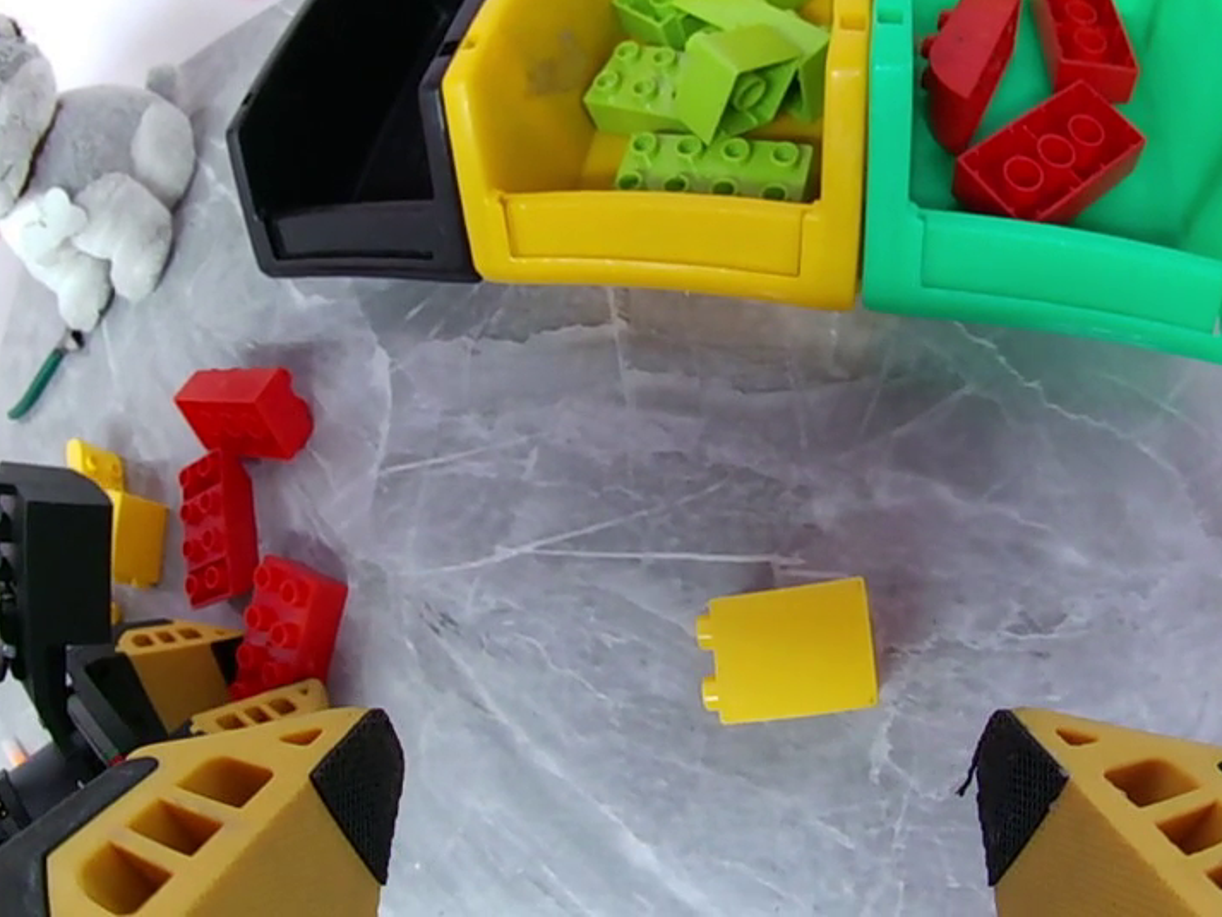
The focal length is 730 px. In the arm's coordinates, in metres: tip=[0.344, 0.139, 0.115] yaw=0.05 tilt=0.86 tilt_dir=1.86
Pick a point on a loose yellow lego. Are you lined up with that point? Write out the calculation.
Loose yellow lego: at (785, 650)
Spot straight below the gripper: (778, 715)
Offset right in the image: about 0.002 m
Offset up in the image: about 0.016 m
Image right, in the arm's axes = (cos(yaw), sin(yaw)) = (cos(0.05), sin(0.05)) = (0.999, 0.050)
Image up, in the arm's axes = (-sin(yaw), cos(yaw)) = (-0.050, 0.999)
Move = offset right * image right + offset up * image up = 0.002 * (0.999, 0.050) + 0.016 * (-0.050, 0.999) = (0.001, 0.016) m
Target = tip + move = (0.344, 0.139) + (0.001, 0.016) = (0.345, 0.155) m
Distance to move = sqrt(0.001^2 + 0.016^2) = 0.016 m
Lined up (within 0.02 m)? 0.016 < 0.02, so yes
